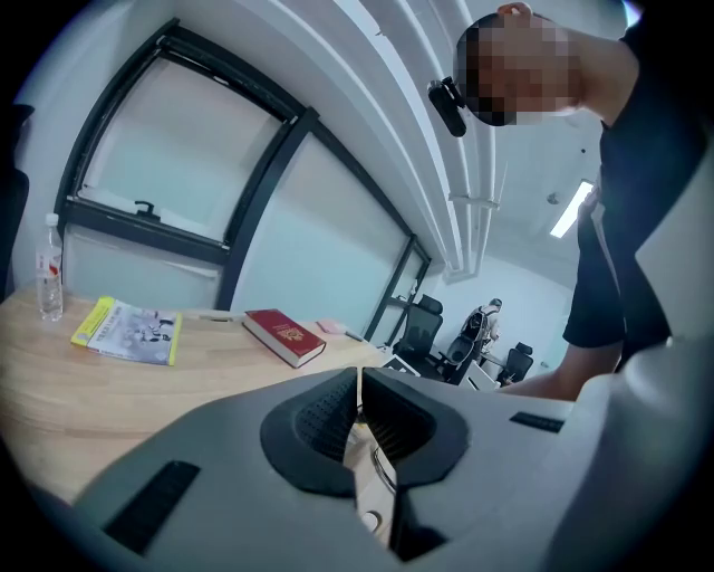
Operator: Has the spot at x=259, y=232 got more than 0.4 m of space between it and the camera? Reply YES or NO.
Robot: YES
